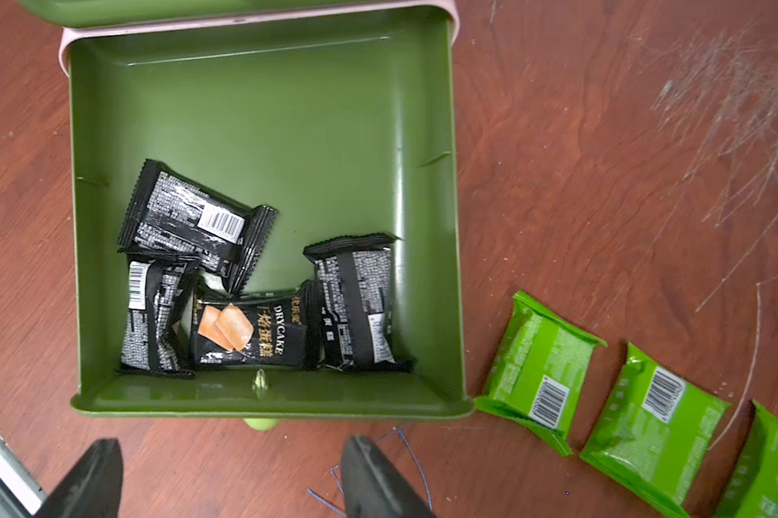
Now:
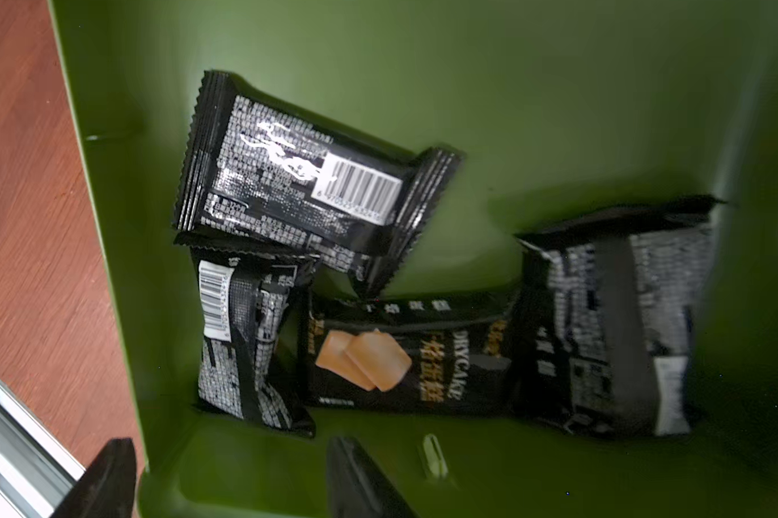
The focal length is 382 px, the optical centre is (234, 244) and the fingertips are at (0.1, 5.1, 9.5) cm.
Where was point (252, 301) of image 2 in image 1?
[158, 281]
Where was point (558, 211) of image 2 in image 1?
[321, 240]
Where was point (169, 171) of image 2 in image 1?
[118, 210]
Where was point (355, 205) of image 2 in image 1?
[219, 230]
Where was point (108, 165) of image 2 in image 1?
[83, 196]
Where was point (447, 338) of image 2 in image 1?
[271, 311]
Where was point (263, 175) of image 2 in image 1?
[172, 213]
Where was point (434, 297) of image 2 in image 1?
[267, 291]
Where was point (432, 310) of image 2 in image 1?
[264, 296]
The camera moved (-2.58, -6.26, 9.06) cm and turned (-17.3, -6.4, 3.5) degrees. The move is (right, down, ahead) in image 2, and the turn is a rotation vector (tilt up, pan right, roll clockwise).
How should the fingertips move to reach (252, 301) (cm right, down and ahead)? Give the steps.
Match in image 1: (158, 281)
Lens distortion: small
Corrected for the turn = (158, 281) rotated by (17.3, 6.4, -3.5) degrees = (200, 168)
Disparity in y = 168 − 301 = -133 px
Pixels from centre = 168 − 244 = -76 px
Depth = (focal length × move down − pixels from centre × move ahead) / disparity = (382 × (-6.26) − (-76) × 9.06) / (-133) = (-2391.32 − (-688.56)) / (-133) = -1702.76 / (-133) = 12.8 cm
Right of the camera = (x − centre x) × depth / focal length = (252 − 234) × 12.8 / 382 = 0.6 cm
Down from the camera = (y − centre y) × depth / focal length = (301 − 244) × 12.8 / 382 = 1.9 cm
From the fingertips = (right, down, depth) − fingertips = (0.6, 1.9, 12.8) − (0.1, 5.1, 9.5) = (0.5, -3.2, 3.3) cm
Would closing now pinch that exact spot? no
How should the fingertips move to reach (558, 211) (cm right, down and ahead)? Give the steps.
Match in image 1: (321, 240)
Lens distortion: small
Corrected for the turn = (321, 240) rotated by (17.3, 6.4, -3.5) degrees = (369, 111)
Disparity in x = 369 − 558 = -189 px
Pixels from centre = 369 − 234 = 135 px
Depth = (focal length × move right − pixels from centre × move ahead) / disparity = (382 × (-2.58) − 135 × 9.06) / (-189) = (-985.56 − 1223.1) / (-189) = -2208.66 / (-189) = 11.7 cm
Right of the camera = (x − centre x) × depth / focal length = (558 − 234) × 11.7 / 382 = 9.9 cm
Down from the camera = (y − centre y) × depth / focal length = (211 − 244) × 11.7 / 382 = -1.0 cm
From the fingertips = (right, down, depth) − fingertips = (9.9, -1.0, 11.7) − (0.1, 5.1, 9.5) = (9.8, -6.1, 2.2) cm
Would closing now pinch that exact spot? no
